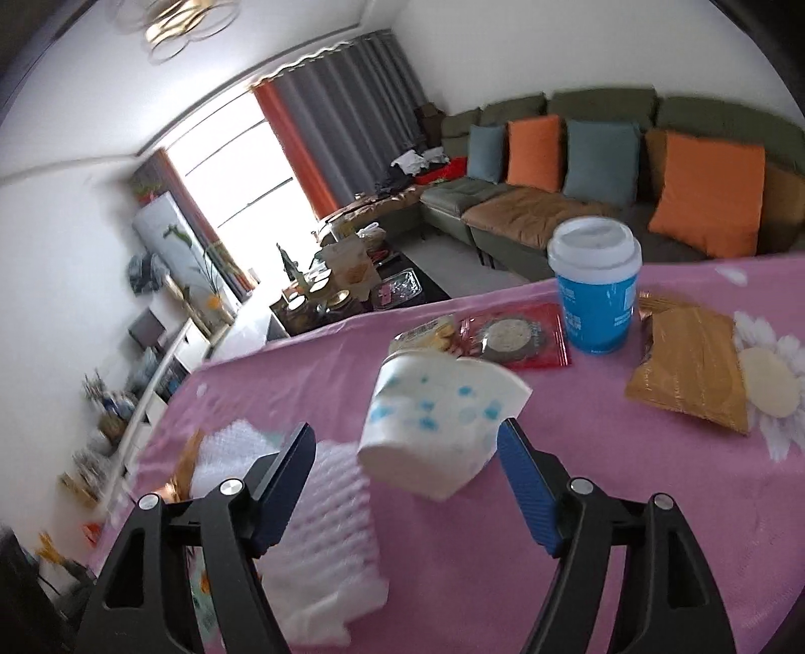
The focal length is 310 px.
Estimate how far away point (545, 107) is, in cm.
118.3
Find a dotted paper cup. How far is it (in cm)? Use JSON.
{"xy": [437, 417], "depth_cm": 13.6}
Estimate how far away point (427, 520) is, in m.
0.138
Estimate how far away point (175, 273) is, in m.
2.447
